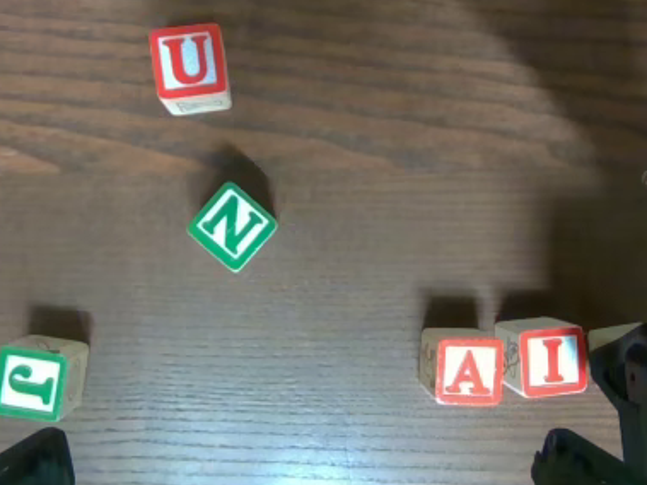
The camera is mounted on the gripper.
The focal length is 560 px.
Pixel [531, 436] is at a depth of 28.4 cm.
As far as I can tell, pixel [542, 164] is 28.4 cm from the camera.
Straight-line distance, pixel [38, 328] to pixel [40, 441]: 20.2 cm.
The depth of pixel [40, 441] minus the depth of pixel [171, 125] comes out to -18.4 cm.
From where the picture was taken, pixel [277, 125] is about 27.2 cm away.
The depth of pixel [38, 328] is 26.2 cm.
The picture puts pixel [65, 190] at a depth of 26.3 cm.
